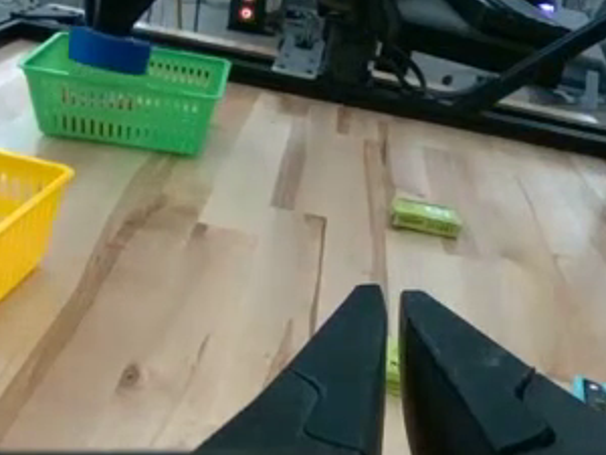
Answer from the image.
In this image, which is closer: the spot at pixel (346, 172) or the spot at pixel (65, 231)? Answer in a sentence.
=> The spot at pixel (65, 231) sits closer.
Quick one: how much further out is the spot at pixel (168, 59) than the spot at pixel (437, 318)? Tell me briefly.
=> About 19.5 in further away.
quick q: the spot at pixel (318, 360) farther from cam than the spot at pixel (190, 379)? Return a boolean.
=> False
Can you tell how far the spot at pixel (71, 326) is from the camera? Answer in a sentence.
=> I'd say 13.8 in.
